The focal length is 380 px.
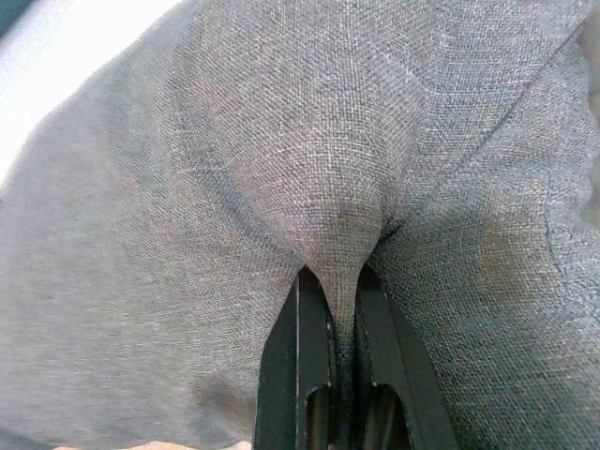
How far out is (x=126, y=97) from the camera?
0.451 ft

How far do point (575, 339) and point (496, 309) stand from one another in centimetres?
1.5

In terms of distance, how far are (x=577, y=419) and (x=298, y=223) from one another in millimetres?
67

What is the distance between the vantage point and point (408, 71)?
8.7 centimetres

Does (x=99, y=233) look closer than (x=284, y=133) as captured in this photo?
No

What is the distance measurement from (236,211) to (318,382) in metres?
0.05

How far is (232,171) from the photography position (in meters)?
0.10

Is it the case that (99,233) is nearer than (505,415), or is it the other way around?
(505,415)

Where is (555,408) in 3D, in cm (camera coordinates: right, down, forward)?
(5.0, 3.7, 7.4)

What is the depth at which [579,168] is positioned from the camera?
0.10 meters

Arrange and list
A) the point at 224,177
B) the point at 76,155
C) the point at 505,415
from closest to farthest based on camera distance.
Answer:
the point at 505,415, the point at 224,177, the point at 76,155

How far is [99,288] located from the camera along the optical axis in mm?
134

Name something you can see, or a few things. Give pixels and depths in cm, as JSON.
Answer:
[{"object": "grey pillow fabric", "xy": [282, 170], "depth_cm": 8.1}]

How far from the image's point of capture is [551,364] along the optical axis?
0.247 feet

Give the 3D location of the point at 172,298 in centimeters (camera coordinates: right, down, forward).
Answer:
(-4.0, 2.5, 11.9)

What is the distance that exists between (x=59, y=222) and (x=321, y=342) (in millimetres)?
126

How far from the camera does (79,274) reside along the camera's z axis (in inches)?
5.51

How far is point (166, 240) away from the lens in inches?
4.67
